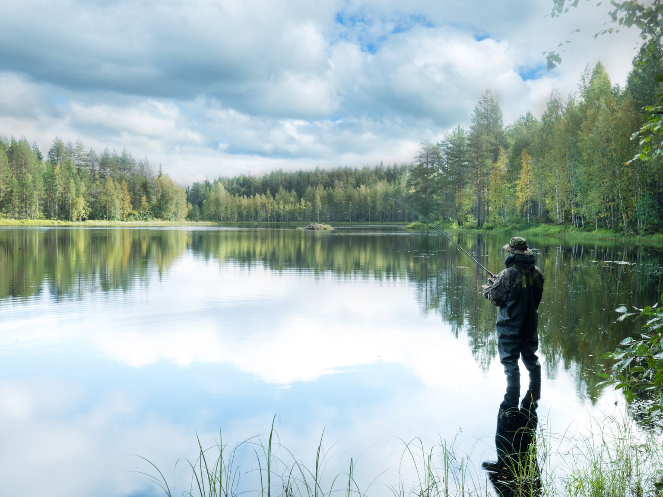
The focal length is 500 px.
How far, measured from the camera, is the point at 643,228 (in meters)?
37.5

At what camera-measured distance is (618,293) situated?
15402mm

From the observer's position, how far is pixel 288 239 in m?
51.2

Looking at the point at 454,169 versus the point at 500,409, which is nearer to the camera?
the point at 500,409

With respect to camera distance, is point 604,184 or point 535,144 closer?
point 604,184

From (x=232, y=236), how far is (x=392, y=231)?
24460mm

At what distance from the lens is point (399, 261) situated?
26.9 m

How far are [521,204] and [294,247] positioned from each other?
1264 inches

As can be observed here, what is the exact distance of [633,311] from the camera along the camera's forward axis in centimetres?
1192

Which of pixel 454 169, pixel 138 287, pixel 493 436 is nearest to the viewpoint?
pixel 493 436

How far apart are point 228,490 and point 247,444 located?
3.35 feet

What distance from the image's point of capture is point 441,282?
1898cm

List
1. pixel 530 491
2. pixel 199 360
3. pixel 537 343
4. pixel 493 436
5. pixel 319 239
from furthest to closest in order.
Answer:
pixel 319 239 > pixel 199 360 > pixel 537 343 > pixel 493 436 > pixel 530 491

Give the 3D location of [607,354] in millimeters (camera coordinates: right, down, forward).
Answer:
(1700, 654, 3021)

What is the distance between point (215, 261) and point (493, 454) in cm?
2261

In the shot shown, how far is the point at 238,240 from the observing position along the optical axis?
154 feet

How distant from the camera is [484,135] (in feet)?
201

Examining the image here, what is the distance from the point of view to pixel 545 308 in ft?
44.4

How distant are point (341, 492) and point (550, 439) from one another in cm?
253

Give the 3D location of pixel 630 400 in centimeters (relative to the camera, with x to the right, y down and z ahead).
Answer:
(193, 97, 316)

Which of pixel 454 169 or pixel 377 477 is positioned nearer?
pixel 377 477

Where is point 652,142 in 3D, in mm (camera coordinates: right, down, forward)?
(2734, -900, 4146)

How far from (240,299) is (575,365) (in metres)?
9.83
